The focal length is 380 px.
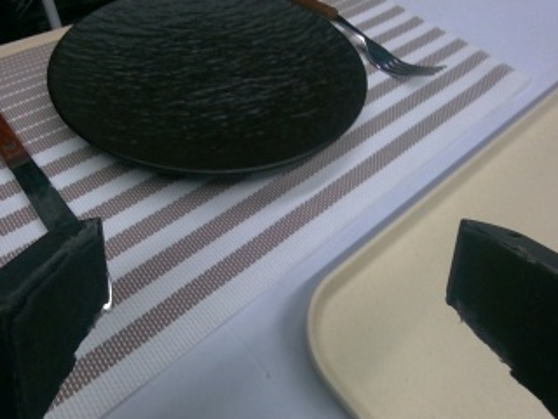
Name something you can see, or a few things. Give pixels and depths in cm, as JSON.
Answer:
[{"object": "knife", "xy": [14, 157], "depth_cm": 20.1}, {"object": "beige tray", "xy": [487, 175], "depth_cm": 24.9}, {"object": "plate", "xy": [208, 79], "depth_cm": 26.1}]

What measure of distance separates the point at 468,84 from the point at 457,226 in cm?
15.1

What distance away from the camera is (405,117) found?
10.95 inches

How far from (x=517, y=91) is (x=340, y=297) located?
0.24 meters

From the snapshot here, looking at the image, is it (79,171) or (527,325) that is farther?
(79,171)

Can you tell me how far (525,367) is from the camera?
7.7 cm

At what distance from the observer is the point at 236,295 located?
0.18 m

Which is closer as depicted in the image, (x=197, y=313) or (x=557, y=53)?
(x=197, y=313)

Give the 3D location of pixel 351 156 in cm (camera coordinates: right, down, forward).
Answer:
(4.5, -3.4, 24.7)

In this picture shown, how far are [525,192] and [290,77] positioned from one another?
0.548ft

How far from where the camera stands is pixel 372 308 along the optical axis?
185 millimetres

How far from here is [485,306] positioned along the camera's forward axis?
0.09 meters

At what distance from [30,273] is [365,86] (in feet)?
0.77

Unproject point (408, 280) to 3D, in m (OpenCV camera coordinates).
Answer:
(0.065, 0.036, 0.197)

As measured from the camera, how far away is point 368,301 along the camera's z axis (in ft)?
0.61

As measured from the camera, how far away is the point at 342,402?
0.489 ft

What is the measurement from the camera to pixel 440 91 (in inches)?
11.95

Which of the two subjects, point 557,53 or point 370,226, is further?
point 557,53
